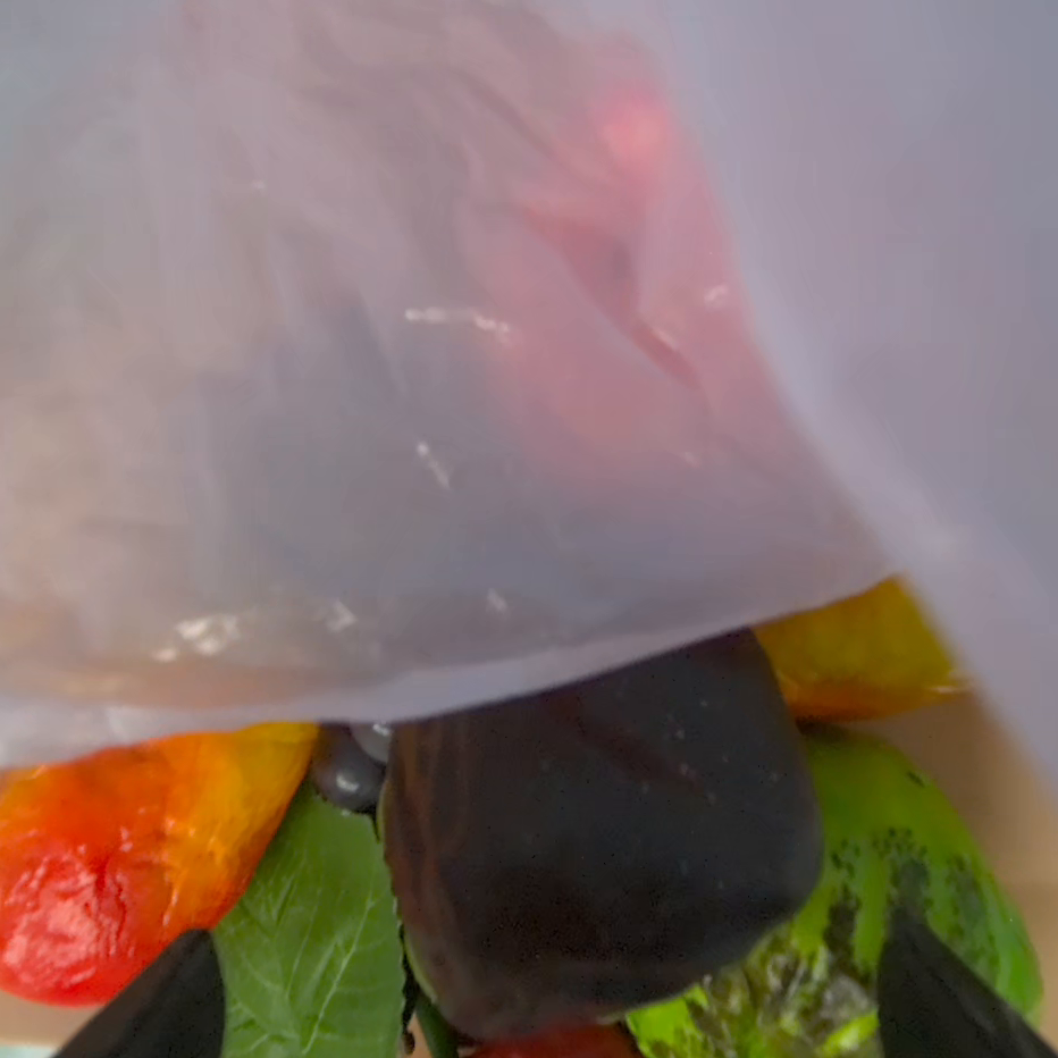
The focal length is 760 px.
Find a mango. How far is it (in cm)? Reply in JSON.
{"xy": [115, 862], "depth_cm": 12.6}
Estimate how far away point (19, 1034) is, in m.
0.151
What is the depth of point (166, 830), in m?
0.129
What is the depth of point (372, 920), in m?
0.138
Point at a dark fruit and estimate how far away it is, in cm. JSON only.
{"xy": [601, 825], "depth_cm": 8.4}
